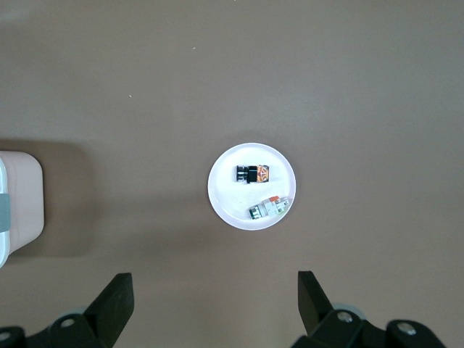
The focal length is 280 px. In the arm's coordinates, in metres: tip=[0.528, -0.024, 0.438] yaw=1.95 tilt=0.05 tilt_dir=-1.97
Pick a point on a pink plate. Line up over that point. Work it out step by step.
Pink plate: pixel (233, 195)
Going straight down, the gripper lands at: (234, 186)
Error right in the picture ≈ -0.003 m
Error up in the picture ≈ -0.019 m
Picture right, in the arm's axes = (cos(yaw), sin(yaw)) = (cos(1.95), sin(1.95)) = (-0.370, 0.929)
Picture up, in the arm's axes = (-sin(yaw), cos(yaw)) = (-0.929, -0.370)
Move = error right × picture right + error up × picture up = -0.003 × (-0.370, 0.929) + (-0.019) × (-0.929, -0.370) = (0.019, 0.004) m
Goal = tip + move = (0.528, -0.024) + (0.019, 0.004) = (0.547, -0.020) m
Length of the move = √(0.019² + 0.004²) = 0.019 m
Lined up before the move (within 0.02 m)? 0.019 < 0.02, so yes
